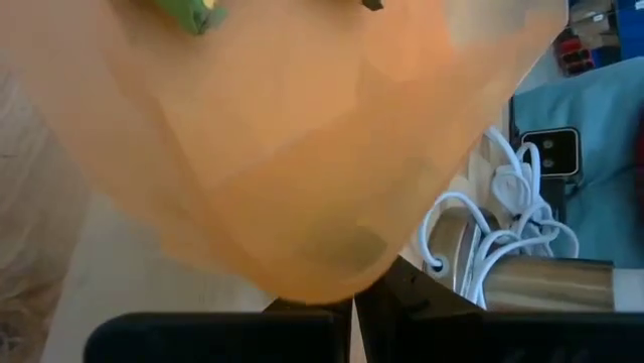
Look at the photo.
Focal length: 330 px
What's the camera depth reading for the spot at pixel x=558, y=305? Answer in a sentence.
It's about 6.2 inches away.
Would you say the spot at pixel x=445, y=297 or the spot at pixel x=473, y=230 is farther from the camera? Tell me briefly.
Probably the spot at pixel x=473, y=230.
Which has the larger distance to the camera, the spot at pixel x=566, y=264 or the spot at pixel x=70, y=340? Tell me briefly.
Probably the spot at pixel x=566, y=264.
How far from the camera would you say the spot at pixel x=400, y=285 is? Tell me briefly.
2.6 inches, roughly.
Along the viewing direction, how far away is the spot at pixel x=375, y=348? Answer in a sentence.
That's 3.0 inches.
